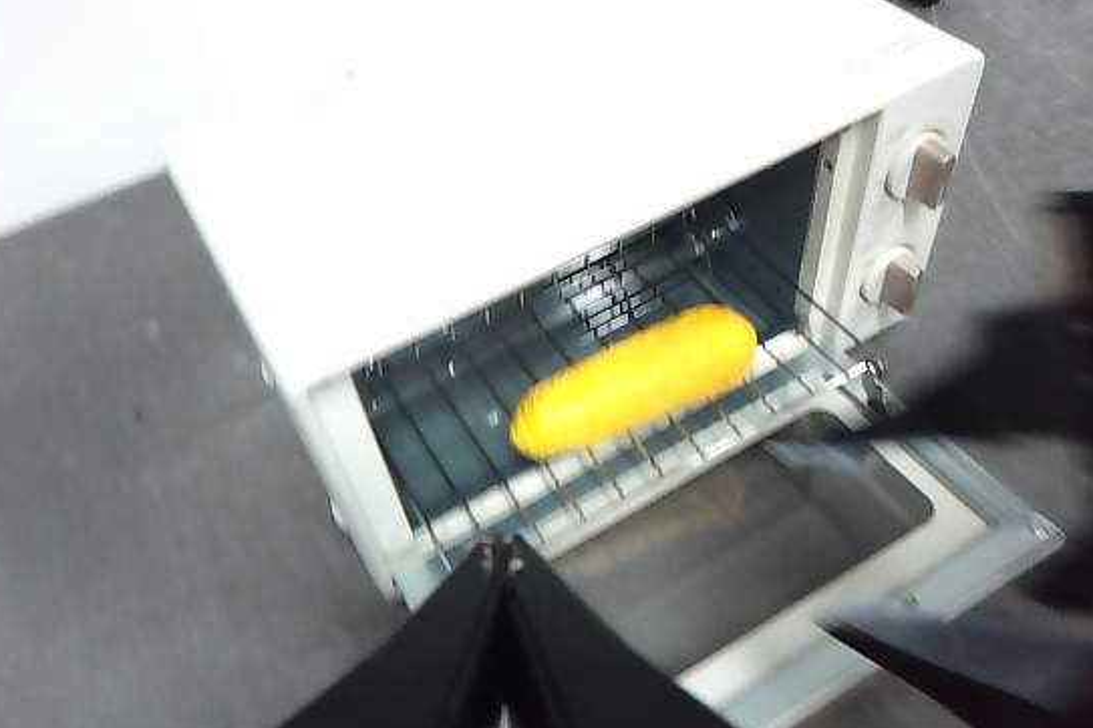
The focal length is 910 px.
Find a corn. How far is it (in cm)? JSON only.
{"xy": [633, 383], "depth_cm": 44.8}
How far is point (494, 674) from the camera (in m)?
0.11
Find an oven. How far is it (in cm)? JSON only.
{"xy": [449, 139], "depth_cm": 43.6}
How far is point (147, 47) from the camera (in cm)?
73.4
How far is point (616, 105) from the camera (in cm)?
43.4
